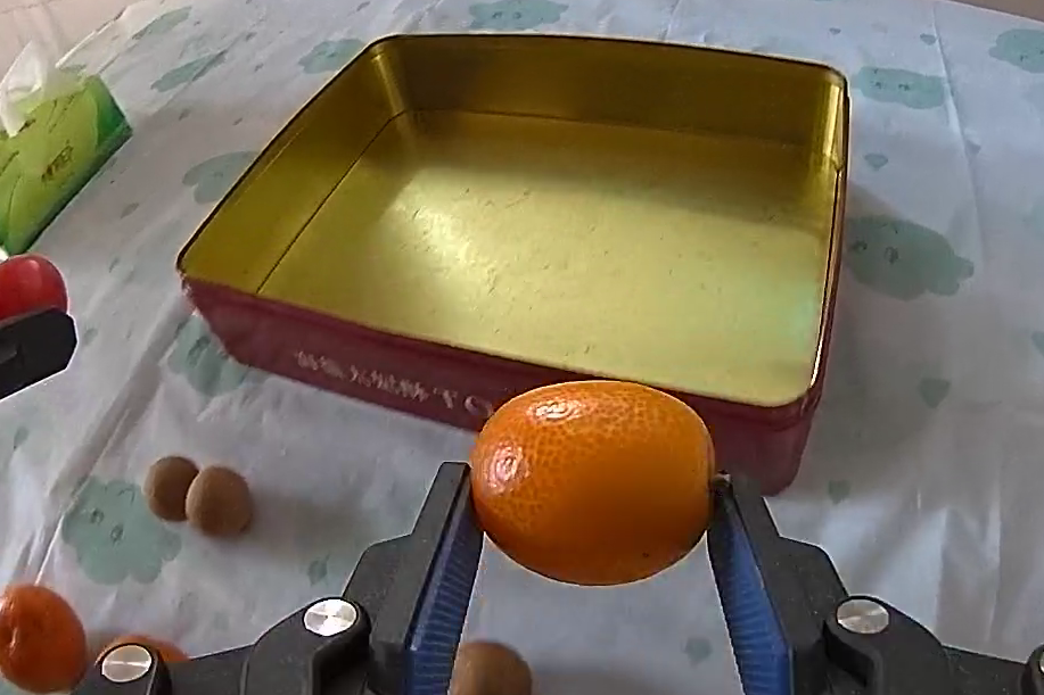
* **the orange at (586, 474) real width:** 0.04 meters
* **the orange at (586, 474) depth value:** 0.10 meters
